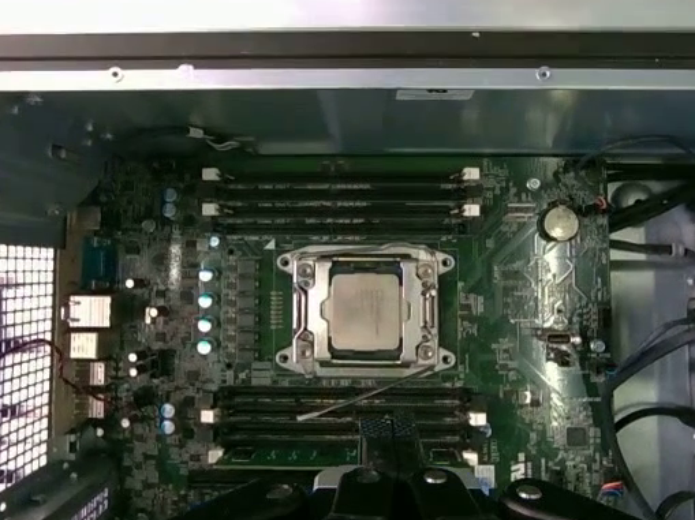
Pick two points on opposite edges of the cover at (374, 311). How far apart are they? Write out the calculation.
True span ≈ 8.3 cm
Edges: (292, 311), (437, 311)
Span in the image = 437 − 292 = 145 px
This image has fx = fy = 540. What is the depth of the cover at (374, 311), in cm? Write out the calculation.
Depth = focal length × true span ÷ span in the image = 540 × 8.3 ÷ 145 = 30.9 cm
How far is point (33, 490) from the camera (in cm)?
25.9
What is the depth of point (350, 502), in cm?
9.8
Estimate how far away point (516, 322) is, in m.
0.314
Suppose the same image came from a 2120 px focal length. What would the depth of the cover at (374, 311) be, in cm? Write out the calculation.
Depth = focal length × true span ÷ span in the image = 2120 × 8.3 ÷ 145 = 121.4 cm
